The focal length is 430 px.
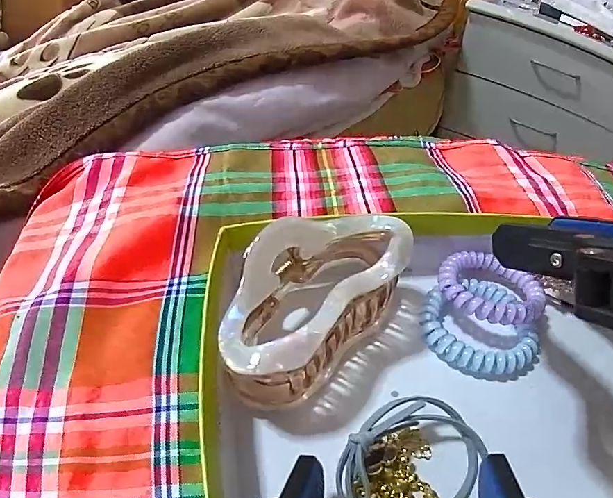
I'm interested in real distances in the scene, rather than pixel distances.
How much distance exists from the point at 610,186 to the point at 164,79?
45.3cm

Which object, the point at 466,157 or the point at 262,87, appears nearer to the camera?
the point at 466,157

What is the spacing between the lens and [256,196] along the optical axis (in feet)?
0.806

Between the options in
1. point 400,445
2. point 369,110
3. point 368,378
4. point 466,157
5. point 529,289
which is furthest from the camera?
point 369,110

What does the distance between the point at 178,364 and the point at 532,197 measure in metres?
0.230

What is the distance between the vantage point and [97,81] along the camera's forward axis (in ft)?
1.300

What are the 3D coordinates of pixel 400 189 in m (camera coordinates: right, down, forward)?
(0.054, -0.036, 0.248)

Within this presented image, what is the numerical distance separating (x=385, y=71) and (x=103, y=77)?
1.364 ft

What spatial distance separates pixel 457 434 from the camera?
0.451 feet

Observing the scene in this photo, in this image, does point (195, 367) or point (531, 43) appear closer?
point (195, 367)

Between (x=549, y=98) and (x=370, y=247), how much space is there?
0.779m

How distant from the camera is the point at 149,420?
0.478 feet

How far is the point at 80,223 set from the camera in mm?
237

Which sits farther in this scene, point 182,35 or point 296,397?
point 182,35

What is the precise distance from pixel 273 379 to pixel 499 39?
842 mm

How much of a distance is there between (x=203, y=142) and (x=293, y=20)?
0.269m

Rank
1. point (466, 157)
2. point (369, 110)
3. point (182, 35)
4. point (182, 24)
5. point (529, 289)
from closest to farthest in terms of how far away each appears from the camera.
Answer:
point (529, 289), point (466, 157), point (182, 35), point (369, 110), point (182, 24)

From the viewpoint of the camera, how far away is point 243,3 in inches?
34.91

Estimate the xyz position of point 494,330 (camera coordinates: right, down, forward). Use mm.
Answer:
(83, 35, 174)

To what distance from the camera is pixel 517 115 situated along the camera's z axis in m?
0.785

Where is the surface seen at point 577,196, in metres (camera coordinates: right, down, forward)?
(0.190, -0.048, 0.264)

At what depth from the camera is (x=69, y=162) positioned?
0.362m

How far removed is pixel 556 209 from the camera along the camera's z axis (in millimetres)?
247
